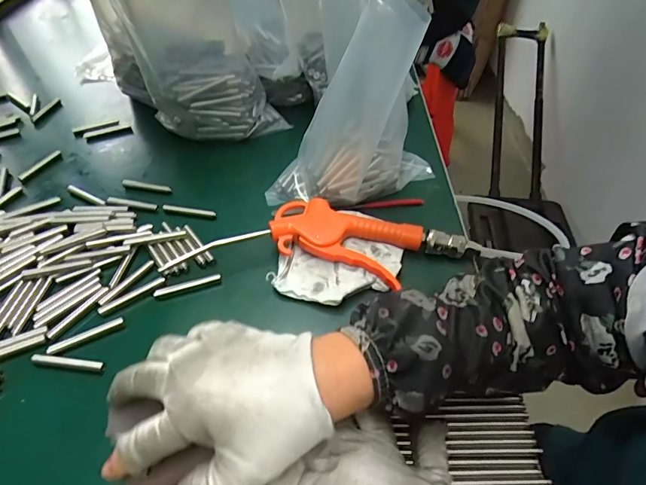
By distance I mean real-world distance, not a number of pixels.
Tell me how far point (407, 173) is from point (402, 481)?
0.332 meters

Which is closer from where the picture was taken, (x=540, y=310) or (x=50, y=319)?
(x=540, y=310)

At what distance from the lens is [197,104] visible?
1.566ft

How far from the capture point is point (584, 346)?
0.256 meters

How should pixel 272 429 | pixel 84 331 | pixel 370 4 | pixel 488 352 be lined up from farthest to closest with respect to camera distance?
pixel 84 331 → pixel 370 4 → pixel 488 352 → pixel 272 429

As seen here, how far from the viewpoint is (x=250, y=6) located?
21.81 inches

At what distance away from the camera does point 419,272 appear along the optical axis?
401mm

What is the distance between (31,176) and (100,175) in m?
0.087

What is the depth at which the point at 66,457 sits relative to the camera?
0.951 ft

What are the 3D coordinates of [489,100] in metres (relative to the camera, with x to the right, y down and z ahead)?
(0.867, -0.738, 2.196)

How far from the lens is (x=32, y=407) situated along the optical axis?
0.311 meters

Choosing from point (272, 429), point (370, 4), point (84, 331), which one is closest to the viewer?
point (272, 429)

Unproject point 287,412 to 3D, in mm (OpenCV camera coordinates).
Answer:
(-19, 89, 222)

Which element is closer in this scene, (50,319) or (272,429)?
(272,429)

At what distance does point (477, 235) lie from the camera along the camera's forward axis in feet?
4.658

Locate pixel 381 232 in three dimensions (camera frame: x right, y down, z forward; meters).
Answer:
(0.055, -0.010, 0.396)

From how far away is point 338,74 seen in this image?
39.5cm

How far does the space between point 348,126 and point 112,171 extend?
28.3 centimetres

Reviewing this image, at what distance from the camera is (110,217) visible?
43.3cm

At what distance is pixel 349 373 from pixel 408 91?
463 mm

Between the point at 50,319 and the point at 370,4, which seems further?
the point at 50,319

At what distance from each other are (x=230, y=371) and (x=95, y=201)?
32.0cm

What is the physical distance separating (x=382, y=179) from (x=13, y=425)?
0.371 metres
